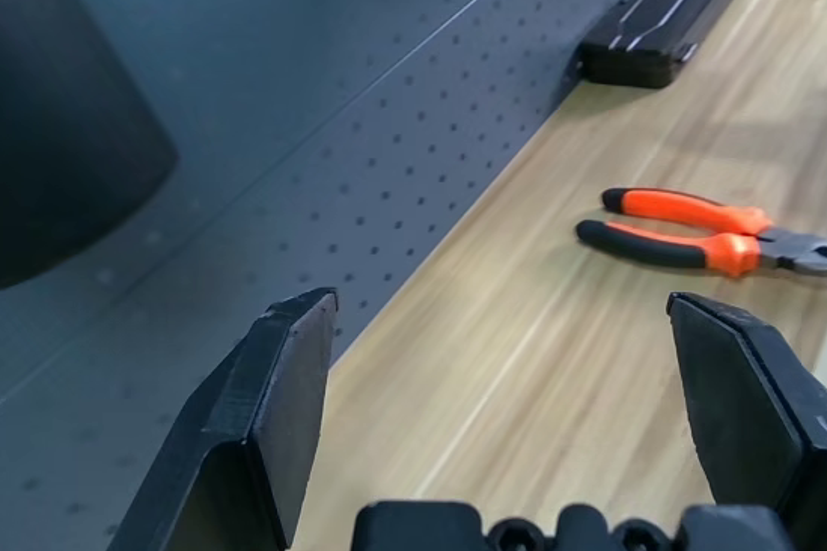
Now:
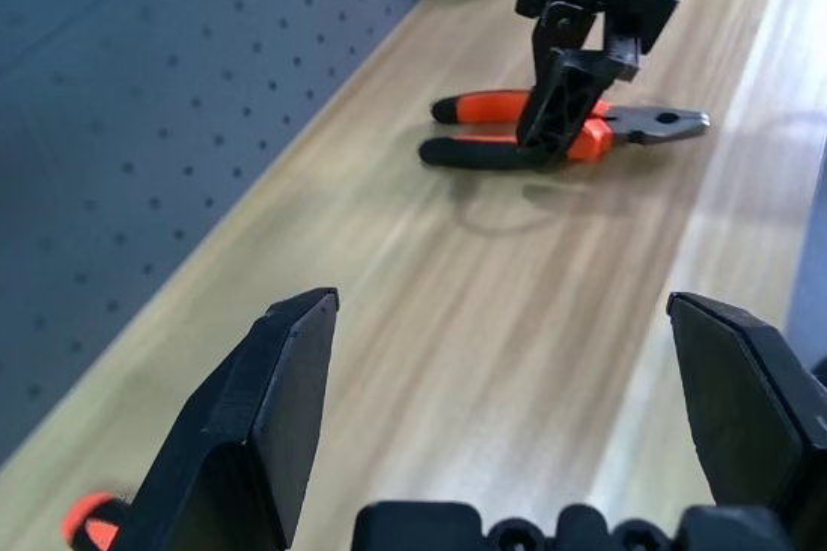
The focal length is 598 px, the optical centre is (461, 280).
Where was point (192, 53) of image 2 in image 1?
[357, 179]
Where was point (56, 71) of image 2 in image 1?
[256, 203]
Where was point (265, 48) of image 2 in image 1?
[416, 170]
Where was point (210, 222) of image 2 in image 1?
[362, 321]
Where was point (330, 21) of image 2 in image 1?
[471, 141]
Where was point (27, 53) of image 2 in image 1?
[238, 191]
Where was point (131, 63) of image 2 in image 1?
[311, 192]
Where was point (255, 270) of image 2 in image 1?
[400, 367]
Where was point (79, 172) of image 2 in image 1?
[264, 283]
